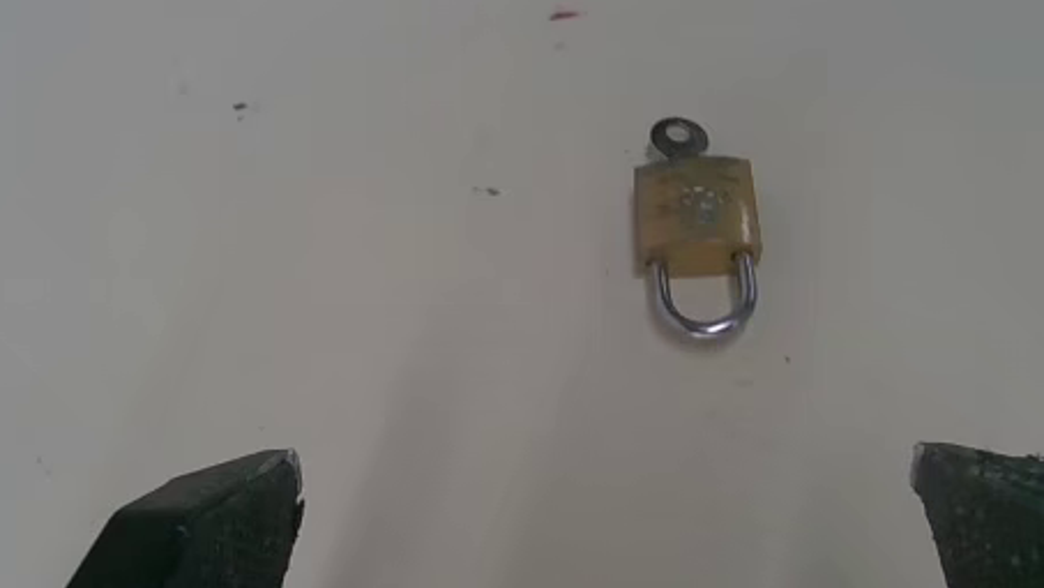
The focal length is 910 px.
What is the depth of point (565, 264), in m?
0.181
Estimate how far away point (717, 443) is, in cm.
15.7
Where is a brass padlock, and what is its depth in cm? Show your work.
Position in the image: (694, 194)
Opposite edges: (636, 231), (756, 224)
Apparent size = sqrt((756 - 636)^2 + (231 - 224)^2) = 120 px
Physical size ≈ 2.2 cm
Depth = focal length * physical size / apparent size = 910 * 2.2 / 120 = 16.7 cm
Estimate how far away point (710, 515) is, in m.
0.150
